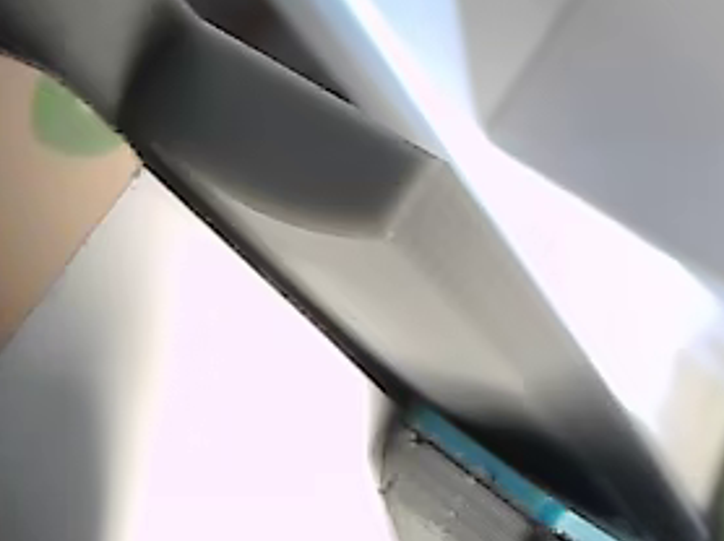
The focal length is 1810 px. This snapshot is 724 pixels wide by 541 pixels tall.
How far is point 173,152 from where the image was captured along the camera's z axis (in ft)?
0.380

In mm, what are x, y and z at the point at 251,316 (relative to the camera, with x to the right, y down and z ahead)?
(-8, 3, 130)

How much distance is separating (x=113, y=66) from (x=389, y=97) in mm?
206

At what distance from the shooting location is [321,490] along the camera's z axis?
0.493ft

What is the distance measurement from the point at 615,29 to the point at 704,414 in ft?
0.588

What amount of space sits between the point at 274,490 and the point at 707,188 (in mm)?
188

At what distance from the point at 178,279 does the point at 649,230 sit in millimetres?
209

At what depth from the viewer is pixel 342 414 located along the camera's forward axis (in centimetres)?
14.7

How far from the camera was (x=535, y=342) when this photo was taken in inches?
5.11

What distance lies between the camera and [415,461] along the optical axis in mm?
147

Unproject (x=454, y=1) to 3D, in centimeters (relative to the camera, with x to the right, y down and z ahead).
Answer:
(1.6, -4.7, 31.2)

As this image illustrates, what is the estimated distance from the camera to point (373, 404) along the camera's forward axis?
0.492 feet

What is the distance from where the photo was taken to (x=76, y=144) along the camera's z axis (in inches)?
4.16

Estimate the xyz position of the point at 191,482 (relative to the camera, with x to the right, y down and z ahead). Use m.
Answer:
(-0.013, 0.016, 0.135)

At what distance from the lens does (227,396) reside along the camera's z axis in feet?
0.435

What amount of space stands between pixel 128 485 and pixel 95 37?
3.5 centimetres

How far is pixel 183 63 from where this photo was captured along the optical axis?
0.117 meters
